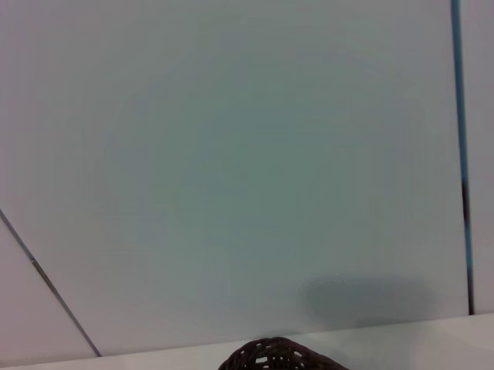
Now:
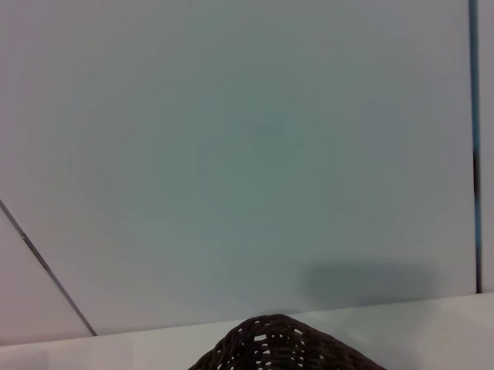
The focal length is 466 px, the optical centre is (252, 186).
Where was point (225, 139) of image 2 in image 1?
[223, 116]
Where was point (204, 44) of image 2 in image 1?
[203, 21]
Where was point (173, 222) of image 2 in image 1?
[174, 197]
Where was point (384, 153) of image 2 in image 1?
[378, 128]
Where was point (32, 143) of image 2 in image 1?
[36, 120]
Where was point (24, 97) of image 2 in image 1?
[28, 74]
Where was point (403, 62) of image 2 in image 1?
[397, 39]
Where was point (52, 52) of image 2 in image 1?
[55, 30]
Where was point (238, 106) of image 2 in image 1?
[236, 83]
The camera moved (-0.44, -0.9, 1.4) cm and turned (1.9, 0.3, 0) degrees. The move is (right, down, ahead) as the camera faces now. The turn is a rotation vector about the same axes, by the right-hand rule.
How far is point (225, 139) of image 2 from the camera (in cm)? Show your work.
In image 1: (223, 116)
Lens distortion: small
Corrected for the turn = (223, 116) rotated by (-1.9, -0.3, 0) degrees = (221, 132)
Shift in y = 132 - 139 = -7 px, too small to triangulate
Depth by eye ≈ 43.9 cm
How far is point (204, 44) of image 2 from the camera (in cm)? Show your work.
In image 1: (203, 21)
Lens distortion: small
Corrected for the turn = (203, 21) rotated by (-1.9, -0.3, 0) degrees = (201, 38)
Shift in y = 38 - 44 = -6 px, too small to triangulate
Depth by eye ≈ 38.8 cm
